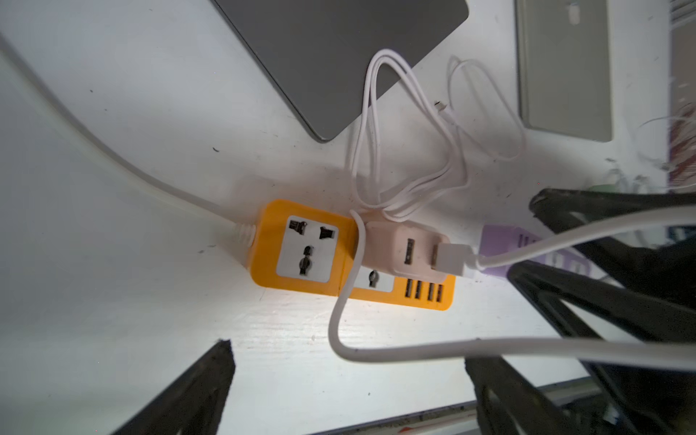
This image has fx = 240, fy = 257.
How far to the side of the end effector does the purple power strip at pixel column 504, row 239 lie? A rough figure will do.
Answer: right by 0.15 m
Estimate the camera's range to the purple power strip at pixel column 504, row 239. A rough figure will do.
Answer: approx. 0.24 m
